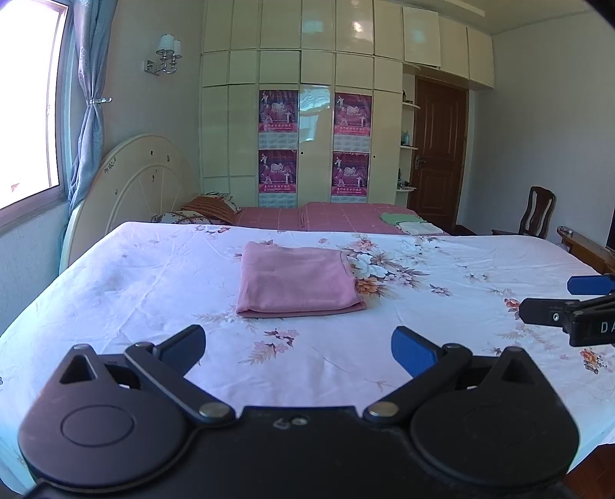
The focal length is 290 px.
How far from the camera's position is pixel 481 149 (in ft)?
9.468

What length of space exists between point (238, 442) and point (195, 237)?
835 millimetres

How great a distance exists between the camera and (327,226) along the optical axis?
1.793 m

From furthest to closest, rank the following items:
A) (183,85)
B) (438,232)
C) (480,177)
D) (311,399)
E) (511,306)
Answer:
(480,177) > (183,85) > (438,232) > (511,306) > (311,399)

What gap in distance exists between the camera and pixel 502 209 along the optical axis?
2663mm

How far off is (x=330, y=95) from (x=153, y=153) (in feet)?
5.902

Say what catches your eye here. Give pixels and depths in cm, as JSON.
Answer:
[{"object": "wooden chair", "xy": [534, 213], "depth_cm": 210.3}, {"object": "pink garment", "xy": [296, 282], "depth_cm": 56.9}, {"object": "white floral sheet", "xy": [154, 276], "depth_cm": 60.4}, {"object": "wardrobe", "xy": [308, 115], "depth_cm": 253.3}, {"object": "pink checked cover", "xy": [346, 217], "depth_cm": 200.0}]

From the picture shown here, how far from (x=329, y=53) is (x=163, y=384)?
3.015 meters

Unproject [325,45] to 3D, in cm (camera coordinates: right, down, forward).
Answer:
(23.7, -210.2, 220.3)

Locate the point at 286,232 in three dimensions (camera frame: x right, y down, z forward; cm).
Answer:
(-4.5, -9.1, 90.2)

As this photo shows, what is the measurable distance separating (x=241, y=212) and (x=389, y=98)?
74.35 inches

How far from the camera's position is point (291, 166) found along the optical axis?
273.1cm

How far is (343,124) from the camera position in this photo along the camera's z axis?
258.9cm

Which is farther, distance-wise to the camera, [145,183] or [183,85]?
[183,85]

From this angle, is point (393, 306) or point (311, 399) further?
point (393, 306)

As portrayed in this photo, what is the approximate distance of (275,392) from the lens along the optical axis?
348 mm

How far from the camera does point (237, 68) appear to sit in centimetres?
225.3

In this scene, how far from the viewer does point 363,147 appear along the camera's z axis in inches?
106.33
